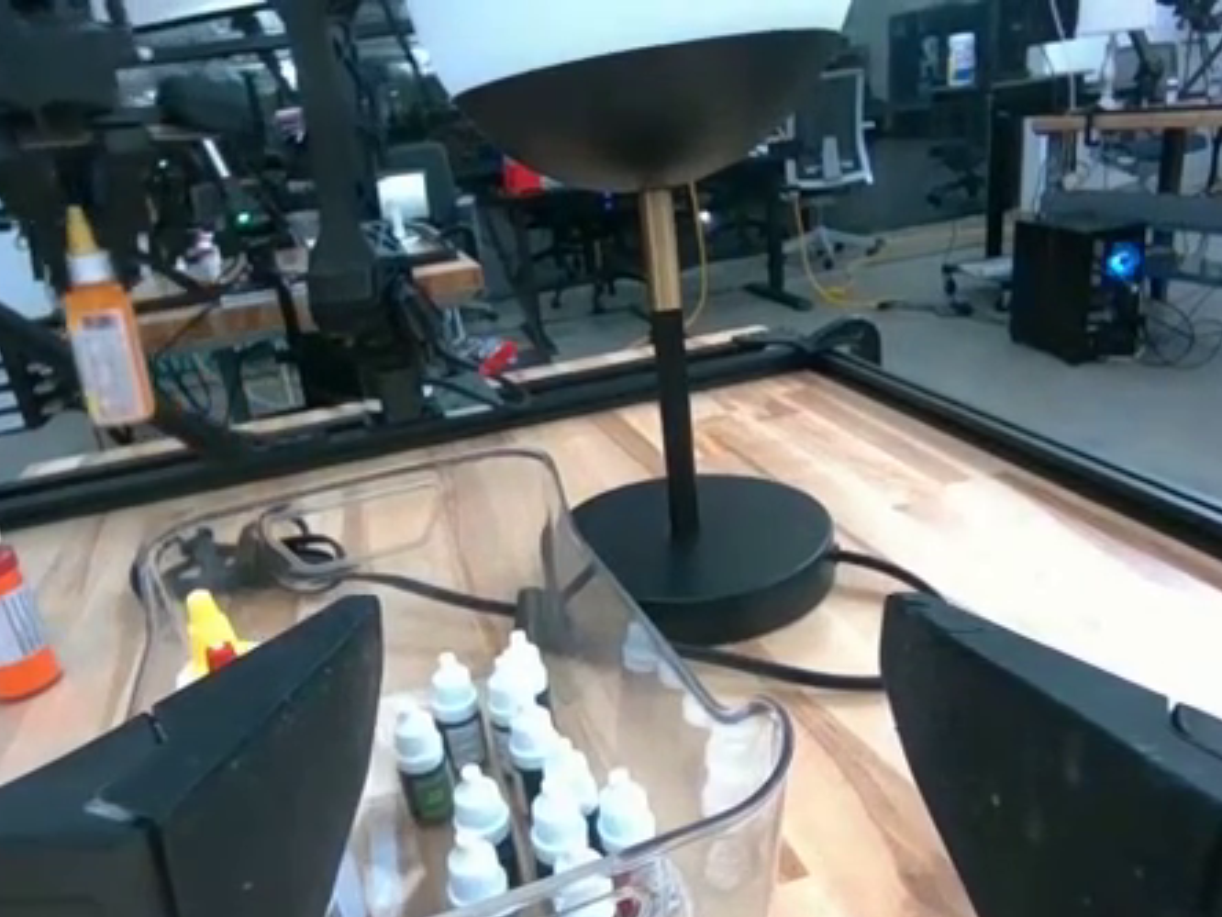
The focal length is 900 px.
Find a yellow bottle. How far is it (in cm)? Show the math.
Pixel: (97, 304)
Edges: (73, 207), (126, 426)
Size in pixels = √((126 - 73)² + (426 - 207)²) = 225 px
True size ≈ 11.5 cm
Distance = focal length × true size / size in pixels = 900 × 11.5 / 225 = 46.0 cm
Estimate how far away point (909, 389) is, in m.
0.692
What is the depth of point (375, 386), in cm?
73.9
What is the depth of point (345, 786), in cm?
9.1
